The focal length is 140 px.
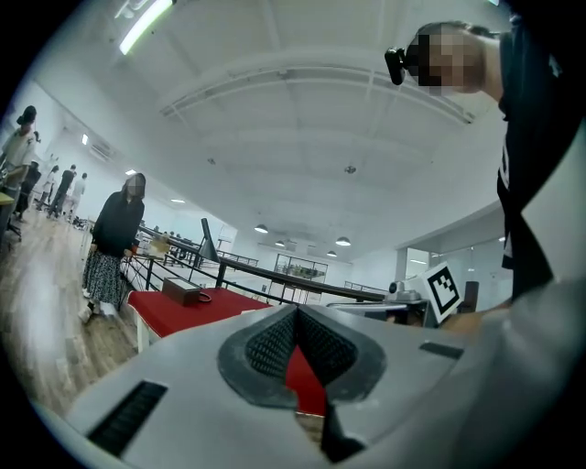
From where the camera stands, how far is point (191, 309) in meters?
0.582

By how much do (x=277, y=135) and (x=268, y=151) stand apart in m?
0.602

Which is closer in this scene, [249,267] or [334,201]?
[249,267]

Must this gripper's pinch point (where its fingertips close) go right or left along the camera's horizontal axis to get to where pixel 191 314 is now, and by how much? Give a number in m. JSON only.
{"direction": "left", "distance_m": 0.516}

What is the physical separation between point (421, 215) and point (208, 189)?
5.934 metres

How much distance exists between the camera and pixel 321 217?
19.283ft

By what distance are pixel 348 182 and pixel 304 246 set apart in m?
4.048

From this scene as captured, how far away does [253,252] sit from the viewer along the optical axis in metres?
6.973

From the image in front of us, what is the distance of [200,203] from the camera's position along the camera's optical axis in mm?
3995

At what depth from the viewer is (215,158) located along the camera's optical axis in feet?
12.151

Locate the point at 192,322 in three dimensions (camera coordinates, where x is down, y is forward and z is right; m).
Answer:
(0.394, 0.471, -0.455)

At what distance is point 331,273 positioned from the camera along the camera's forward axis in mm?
6799

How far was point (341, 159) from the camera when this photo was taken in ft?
9.611

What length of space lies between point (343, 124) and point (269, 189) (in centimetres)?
331.3

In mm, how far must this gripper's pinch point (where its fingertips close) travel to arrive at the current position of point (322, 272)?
7081

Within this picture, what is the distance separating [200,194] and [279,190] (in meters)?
2.659

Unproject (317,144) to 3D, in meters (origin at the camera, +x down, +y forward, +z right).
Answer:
(-1.975, 2.693, 0.484)

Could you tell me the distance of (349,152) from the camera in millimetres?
2677

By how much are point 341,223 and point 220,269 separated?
17.861 feet

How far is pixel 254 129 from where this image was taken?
2.594m

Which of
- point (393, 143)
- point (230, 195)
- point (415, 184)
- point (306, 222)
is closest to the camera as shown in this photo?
point (393, 143)

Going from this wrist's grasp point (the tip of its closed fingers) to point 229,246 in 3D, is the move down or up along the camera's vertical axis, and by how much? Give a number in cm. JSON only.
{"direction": "down", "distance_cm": 55.0}

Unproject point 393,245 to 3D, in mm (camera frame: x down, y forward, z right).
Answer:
(291, 3364, 2717)

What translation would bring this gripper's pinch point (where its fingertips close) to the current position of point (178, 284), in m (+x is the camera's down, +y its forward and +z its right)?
(0.232, 0.518, -0.676)

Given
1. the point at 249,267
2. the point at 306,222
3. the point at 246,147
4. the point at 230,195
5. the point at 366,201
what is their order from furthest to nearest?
the point at 306,222, the point at 230,195, the point at 366,201, the point at 246,147, the point at 249,267

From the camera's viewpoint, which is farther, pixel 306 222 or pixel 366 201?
pixel 306 222

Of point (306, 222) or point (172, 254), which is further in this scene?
point (306, 222)
